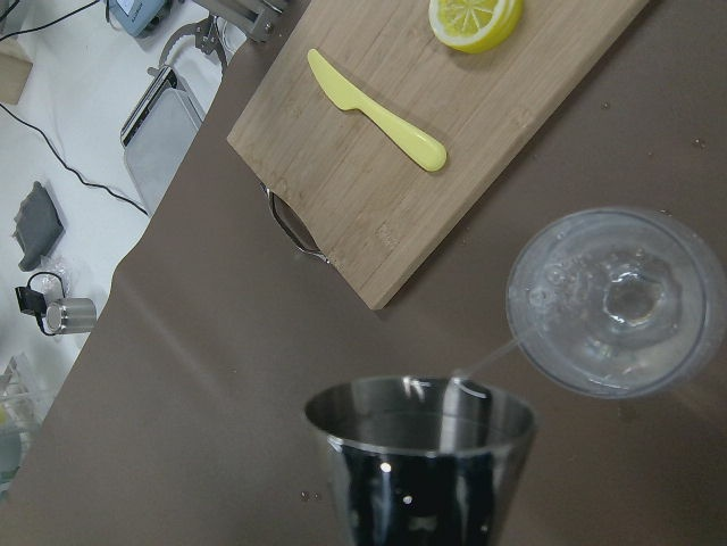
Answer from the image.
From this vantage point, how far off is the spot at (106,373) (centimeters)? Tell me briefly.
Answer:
The depth of the spot at (106,373) is 66.0cm.
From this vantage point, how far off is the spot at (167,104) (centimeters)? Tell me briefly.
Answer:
The depth of the spot at (167,104) is 70.9cm.
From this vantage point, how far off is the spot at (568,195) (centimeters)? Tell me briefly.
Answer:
The depth of the spot at (568,195) is 36.8cm.
